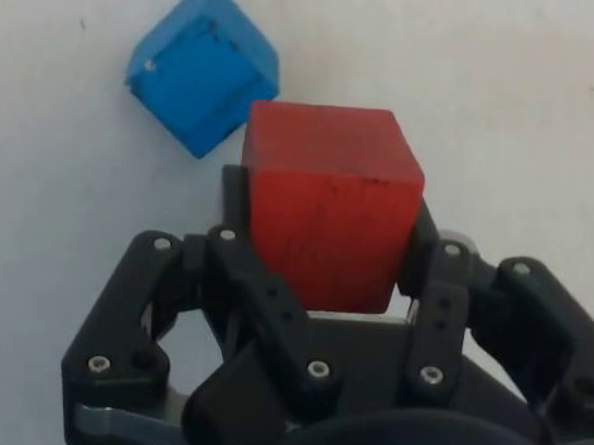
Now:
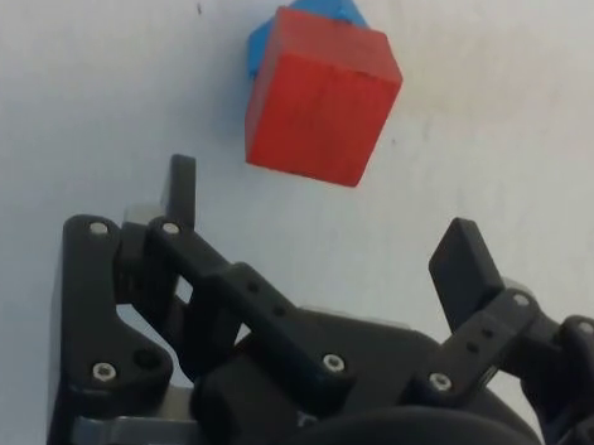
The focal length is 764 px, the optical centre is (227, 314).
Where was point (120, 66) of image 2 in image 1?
[16, 88]
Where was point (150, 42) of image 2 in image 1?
[41, 62]
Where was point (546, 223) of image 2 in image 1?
[481, 210]
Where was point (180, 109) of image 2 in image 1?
[84, 126]
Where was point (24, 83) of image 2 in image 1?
out of view
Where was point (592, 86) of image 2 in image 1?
[501, 62]
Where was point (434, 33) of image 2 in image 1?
[326, 25]
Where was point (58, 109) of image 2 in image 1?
out of view
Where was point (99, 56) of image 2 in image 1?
out of view
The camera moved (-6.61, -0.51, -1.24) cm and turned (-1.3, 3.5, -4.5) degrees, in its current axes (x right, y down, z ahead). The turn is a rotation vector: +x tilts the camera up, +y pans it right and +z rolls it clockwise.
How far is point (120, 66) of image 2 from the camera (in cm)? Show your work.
In image 1: (16, 88)
Lens distortion: small
Corrected for the turn = (16, 88) rotated by (1.3, -3.5, 4.5) degrees = (-17, 46)
Shift in x = -17 - 120 = -137 px
Pixels from centre = -17 - 227 = -244 px
Depth = (focal length × move right - pixels from centre × move ahead) / shift = (764 × (-6.61) - (-244) × (-1.24)) / (-137) = (-5050.04 - 302.56) / (-137) = -5352.6 / (-137) = 39.1 cm
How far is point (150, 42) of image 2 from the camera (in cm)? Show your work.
In image 1: (41, 62)
Lens distortion: small
Corrected for the turn = (41, 62) rotated by (1.3, -3.5, 4.5) degrees = (11, 22)
Shift in x = 11 - 150 = -139 px
Pixels from centre = 11 - 227 = -216 px
Depth = (focal length × move right - pixels from centre × move ahead) / shift = (764 × (-6.61) - (-216) × (-1.24)) / (-139) = (-5050.04 - 267.84) / (-139) = -5317.88 / (-139) = 38.3 cm
